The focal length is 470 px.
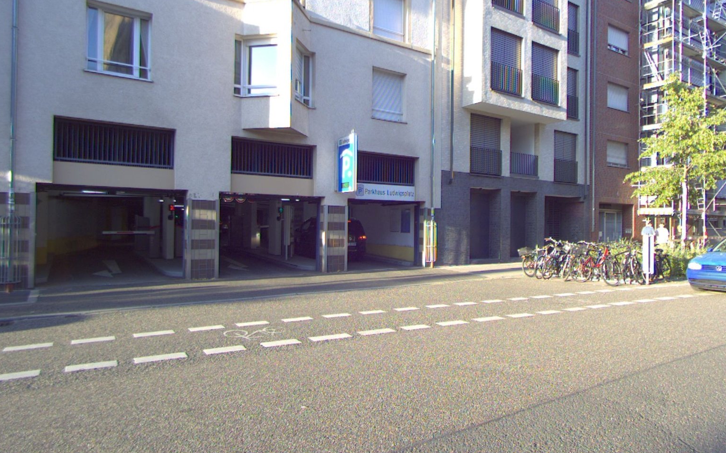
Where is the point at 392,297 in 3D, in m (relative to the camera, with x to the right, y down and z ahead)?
(0.63, 1.41, 9.77)

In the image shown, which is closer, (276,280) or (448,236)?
(276,280)

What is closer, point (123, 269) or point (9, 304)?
point (9, 304)

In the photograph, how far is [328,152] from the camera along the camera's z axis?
47.4ft

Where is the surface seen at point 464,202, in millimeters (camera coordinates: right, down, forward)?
(3837, -864, 17581)

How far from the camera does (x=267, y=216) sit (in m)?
19.0

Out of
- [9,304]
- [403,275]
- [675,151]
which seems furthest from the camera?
[675,151]

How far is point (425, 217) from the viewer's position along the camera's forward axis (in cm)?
1656

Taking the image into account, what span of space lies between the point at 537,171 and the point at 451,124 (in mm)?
5154

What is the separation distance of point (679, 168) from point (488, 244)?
7.20 metres

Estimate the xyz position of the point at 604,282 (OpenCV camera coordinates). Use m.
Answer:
(6.36, 1.41, 12.12)

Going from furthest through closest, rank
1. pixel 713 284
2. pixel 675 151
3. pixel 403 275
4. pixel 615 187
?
1. pixel 615 187
2. pixel 675 151
3. pixel 403 275
4. pixel 713 284

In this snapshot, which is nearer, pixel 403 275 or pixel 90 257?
pixel 403 275

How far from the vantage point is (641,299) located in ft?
29.8

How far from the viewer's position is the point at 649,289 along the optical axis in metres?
10.9

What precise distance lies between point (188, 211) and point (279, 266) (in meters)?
3.65

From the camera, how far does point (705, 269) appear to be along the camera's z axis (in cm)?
1026

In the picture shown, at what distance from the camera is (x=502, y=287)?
37.0 feet

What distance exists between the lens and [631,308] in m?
8.25

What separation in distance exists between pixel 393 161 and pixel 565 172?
9.64 meters

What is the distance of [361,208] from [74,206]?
1300 centimetres

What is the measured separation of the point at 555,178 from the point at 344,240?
10.4 m

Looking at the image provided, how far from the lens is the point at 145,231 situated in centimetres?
1672
